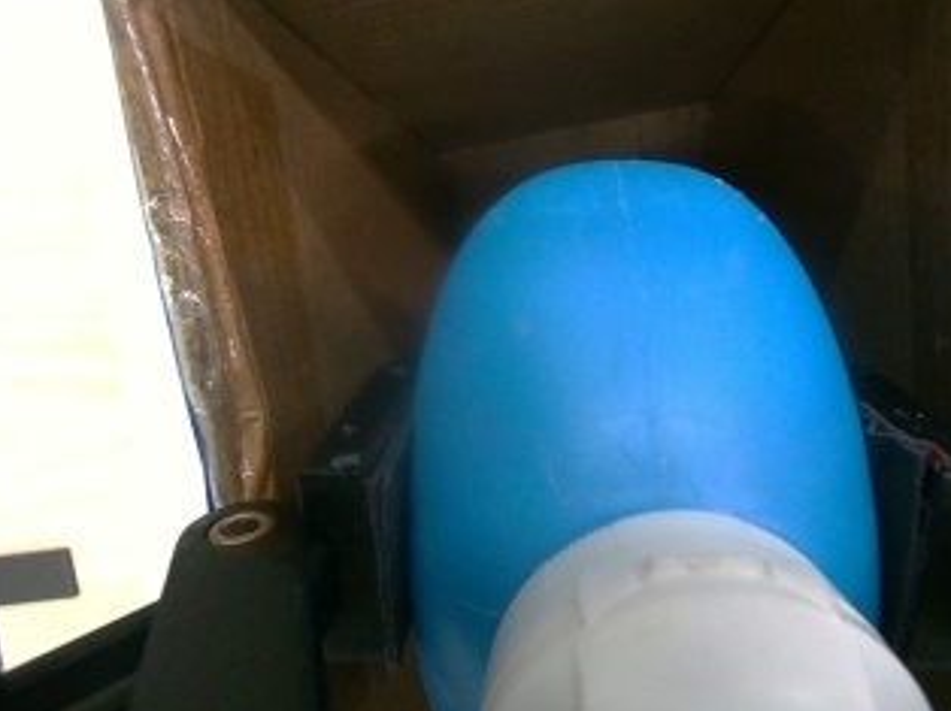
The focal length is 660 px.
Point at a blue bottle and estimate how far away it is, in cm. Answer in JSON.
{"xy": [634, 391], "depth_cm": 6.9}
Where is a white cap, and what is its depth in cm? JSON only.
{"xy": [679, 621], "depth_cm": 4.8}
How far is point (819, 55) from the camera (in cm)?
12.4
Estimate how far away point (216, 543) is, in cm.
6.2
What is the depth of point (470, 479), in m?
0.07
